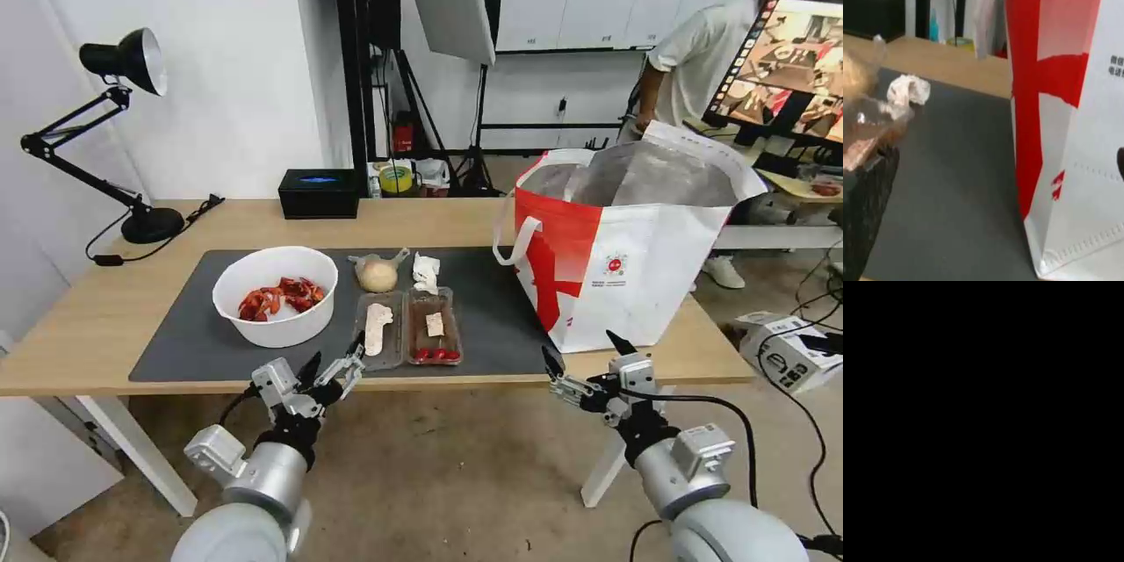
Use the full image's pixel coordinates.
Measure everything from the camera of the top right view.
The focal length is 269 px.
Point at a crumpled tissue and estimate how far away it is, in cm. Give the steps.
Pixel: (908, 89)
Opposite edges: (888, 88), (929, 92)
Size in pixels = √((929 − 888)² + (92 − 88)²) = 41 px
Actual size ≈ 7.5 cm
Distance = focal length × actual size ÷ size in pixels = 269 × 7.5 ÷ 41 = 49.2 cm
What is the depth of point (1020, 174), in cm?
28.8
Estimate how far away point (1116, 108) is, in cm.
20.8
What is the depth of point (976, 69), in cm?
69.2
